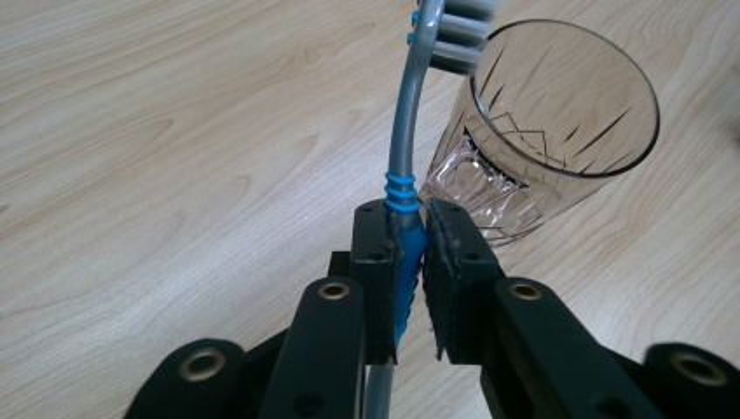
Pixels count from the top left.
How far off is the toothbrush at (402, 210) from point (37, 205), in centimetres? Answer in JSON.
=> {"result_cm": 22.4}
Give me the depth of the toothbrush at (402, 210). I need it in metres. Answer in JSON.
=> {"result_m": 0.102}
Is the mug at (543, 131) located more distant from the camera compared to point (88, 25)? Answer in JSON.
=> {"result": false}
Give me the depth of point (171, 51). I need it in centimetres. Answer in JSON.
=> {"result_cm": 26.1}
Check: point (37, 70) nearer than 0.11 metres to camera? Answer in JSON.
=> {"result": false}
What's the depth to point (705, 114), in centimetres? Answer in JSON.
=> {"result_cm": 28.5}
